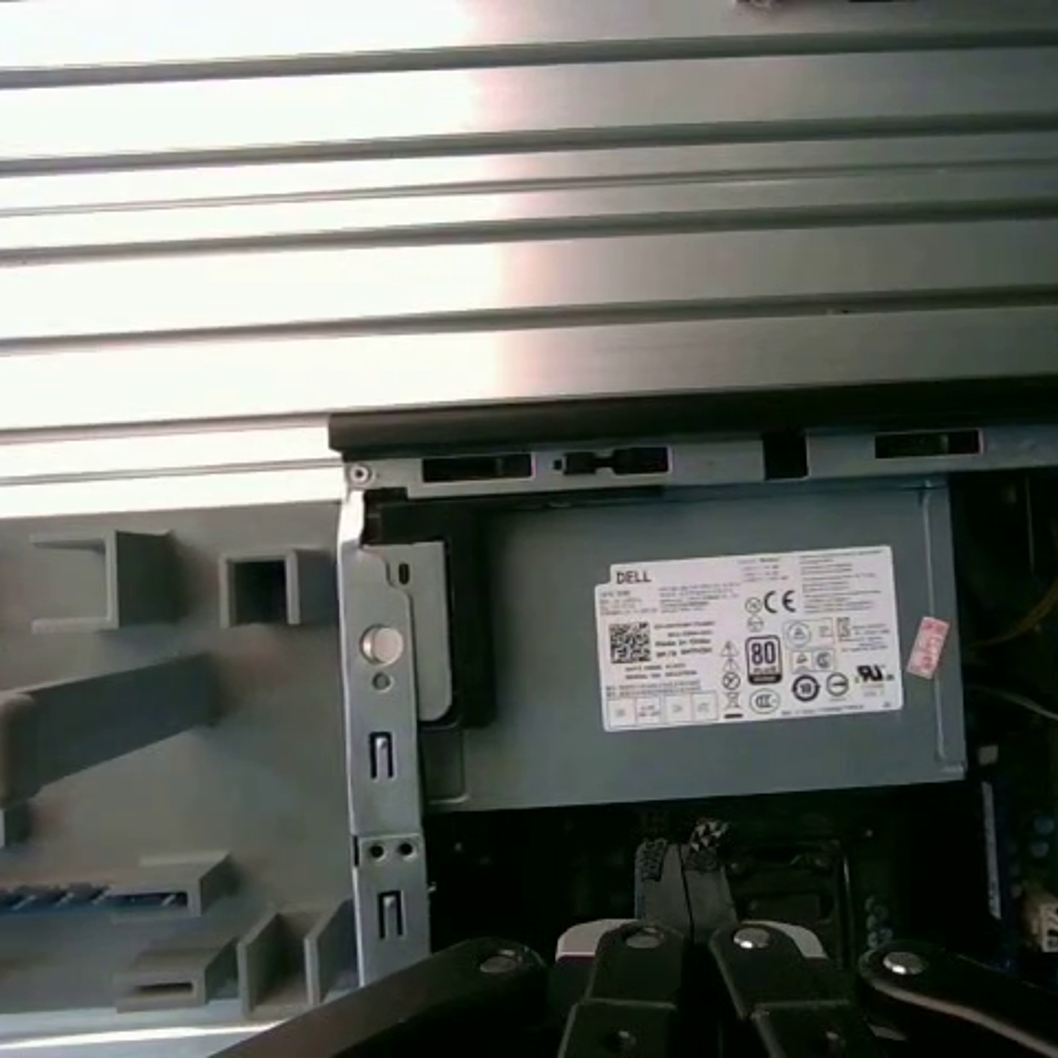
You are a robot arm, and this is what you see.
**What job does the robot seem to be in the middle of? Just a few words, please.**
Working inside a desktop computer

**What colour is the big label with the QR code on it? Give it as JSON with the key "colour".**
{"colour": "white"}

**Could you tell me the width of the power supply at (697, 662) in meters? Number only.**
0.078

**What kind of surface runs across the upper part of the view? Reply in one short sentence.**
It is a shiny, silvery metal surface with long parallel grooves.

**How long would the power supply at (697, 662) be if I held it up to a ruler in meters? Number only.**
0.110

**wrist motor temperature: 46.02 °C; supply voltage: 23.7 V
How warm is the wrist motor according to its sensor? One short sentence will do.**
The wrist motor temperature reads 46.02 °C.

